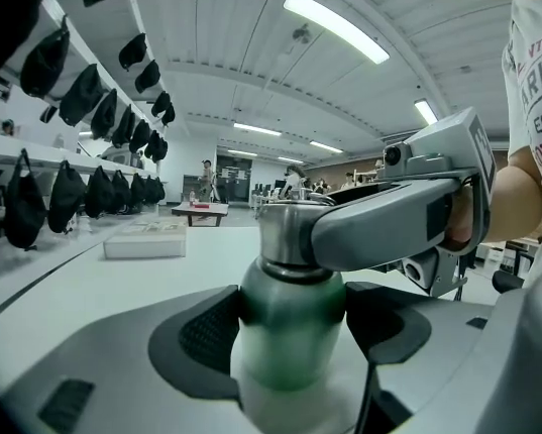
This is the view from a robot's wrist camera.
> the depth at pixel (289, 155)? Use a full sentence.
Measured from the camera, pixel (289, 155) is 16.3 feet away.
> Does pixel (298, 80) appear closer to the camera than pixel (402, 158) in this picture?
nope
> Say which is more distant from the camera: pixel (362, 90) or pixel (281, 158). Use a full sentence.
From the camera's viewpoint, the farther of pixel (362, 90) and pixel (281, 158) is pixel (281, 158).
